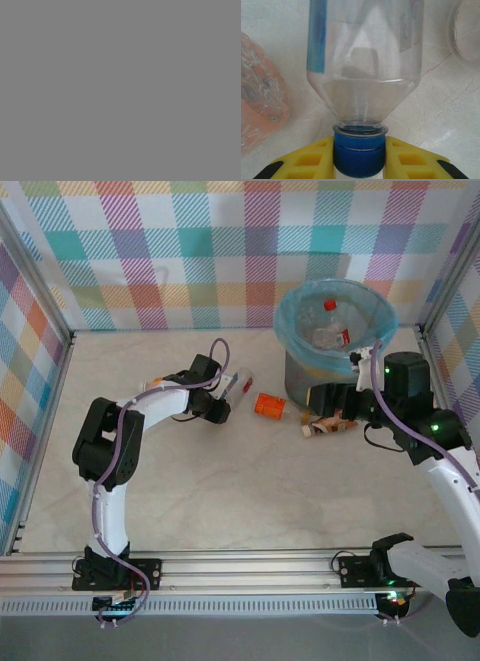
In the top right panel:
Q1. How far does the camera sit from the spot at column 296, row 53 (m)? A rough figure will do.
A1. 0.11m.

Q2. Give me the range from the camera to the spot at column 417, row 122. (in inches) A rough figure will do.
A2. 5in.

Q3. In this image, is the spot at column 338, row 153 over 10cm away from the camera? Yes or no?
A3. No.

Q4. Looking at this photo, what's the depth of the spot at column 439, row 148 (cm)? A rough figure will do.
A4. 12cm.

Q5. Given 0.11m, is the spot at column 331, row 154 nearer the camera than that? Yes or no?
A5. Yes.

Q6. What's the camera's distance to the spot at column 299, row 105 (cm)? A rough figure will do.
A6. 11cm.

